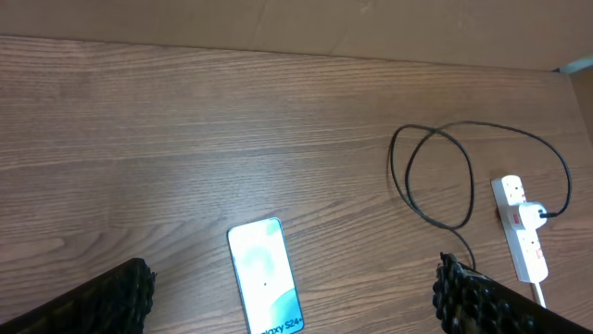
the phone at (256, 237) depth (from camera) (cm): 41
the phone horizontal offset from tool tip (cm): 6 to the left
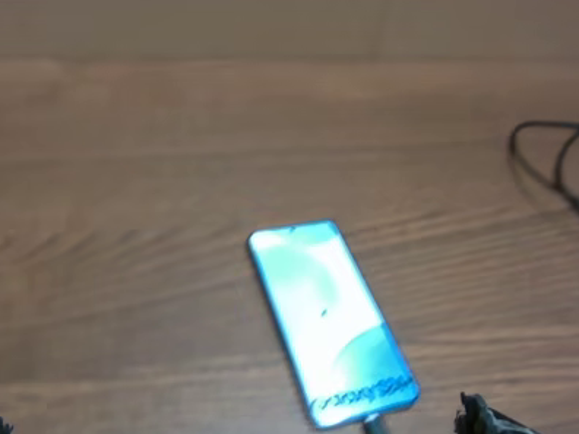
the phone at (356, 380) depth (from camera) (cm): 31
the phone horizontal offset from tool tip (cm): 8 to the right
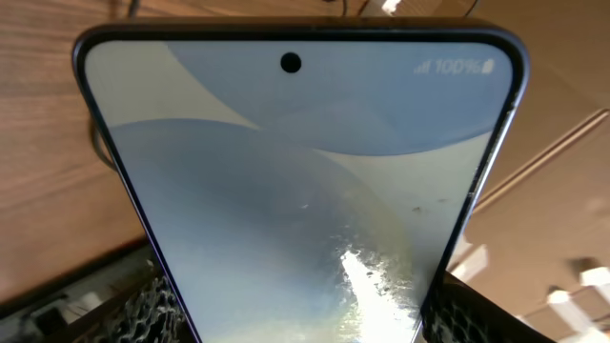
the phone depth (from camera) (cm): 6
